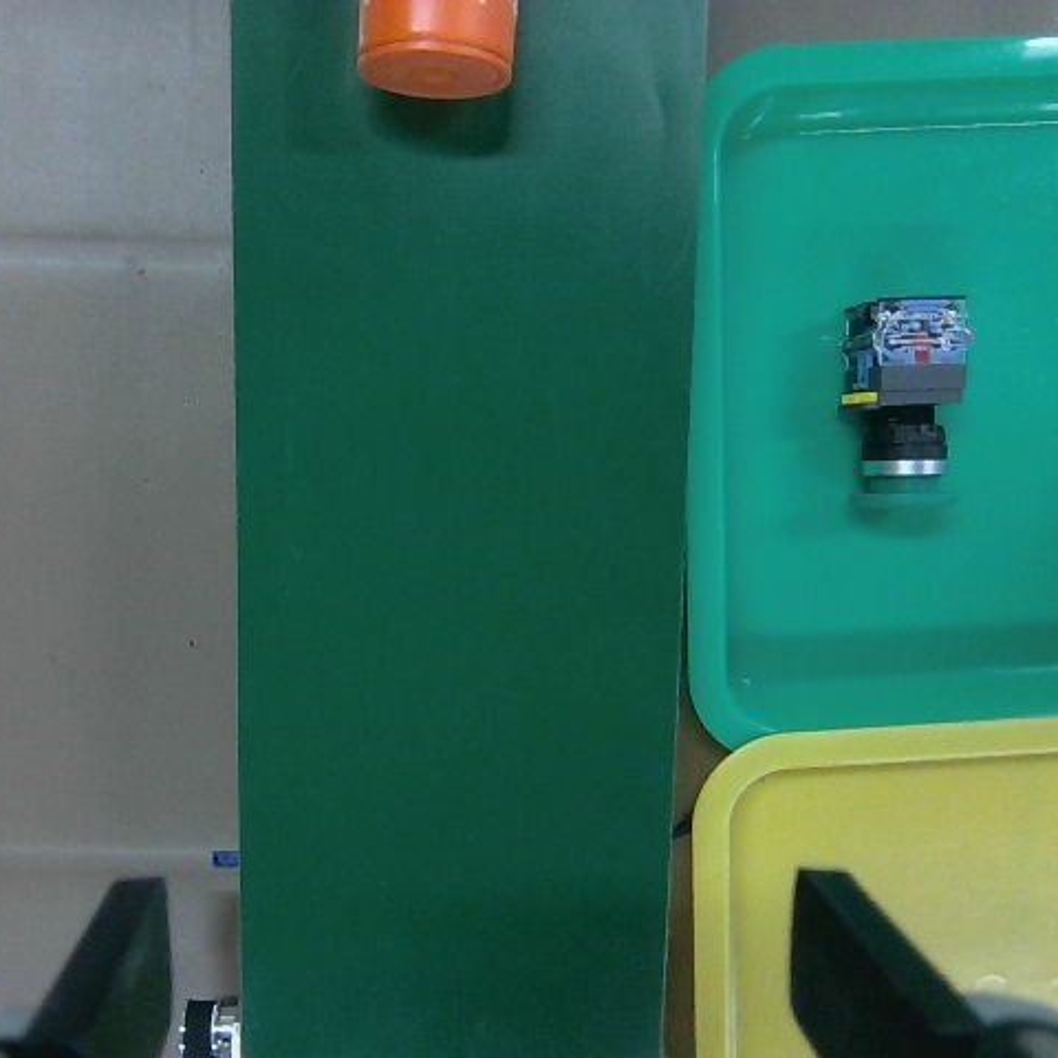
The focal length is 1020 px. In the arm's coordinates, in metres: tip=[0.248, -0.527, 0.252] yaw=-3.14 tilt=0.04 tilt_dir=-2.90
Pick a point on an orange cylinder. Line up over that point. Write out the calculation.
Orange cylinder: pixel (430, 49)
Going straight down, the gripper lands at: (418, 659)
Offset right in the picture ≈ 0.003 m
Offset up in the picture ≈ 0.180 m
Picture right, in the arm's axes = (cos(yaw), sin(yaw)) = (cos(-3.14), sin(-3.14)) = (-1.000, -0.002)
Picture up, in the arm's axes = (-sin(yaw), cos(yaw)) = (0.002, -1.000)
Move = offset right * picture right + offset up * picture up = 0.003 * (-1.000, -0.002) + 0.180 * (0.002, -1.000) = (-0.003, -0.180) m
Target = tip + move = (0.248, -0.527) + (-0.003, -0.180) = (0.245, -0.707) m
Distance to move = sqrt((-0.003)^2 + (-0.180)^2) = 0.180 m
Already lined up (within 0.02 m)? 0.180 >= 0.02, so no
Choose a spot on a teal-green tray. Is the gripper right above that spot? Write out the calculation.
Teal-green tray: pixel (920, 166)
Going straight down, the gripper lands at: (418, 659)
Offset right in the picture ≈ 0.198 m
Offset up in the picture ≈ 0.175 m
Picture right, in the arm's axes = (cos(yaw), sin(yaw)) = (cos(-3.14), sin(-3.14)) = (-1.000, -0.002)
Picture up, in the arm's axes = (-sin(yaw), cos(yaw)) = (0.002, -1.000)
Move = offset right * picture right + offset up * picture up = 0.198 * (-1.000, -0.002) + 0.175 * (0.002, -1.000) = (-0.198, -0.175) m
Target = tip + move = (0.248, -0.527) + (-0.198, -0.175) = (0.050, -0.702) m
Distance to move = sqrt((-0.198)^2 + (-0.175)^2) = 0.264 m
Lined up (within 0.02 m)? 0.264 >= 0.02, so no
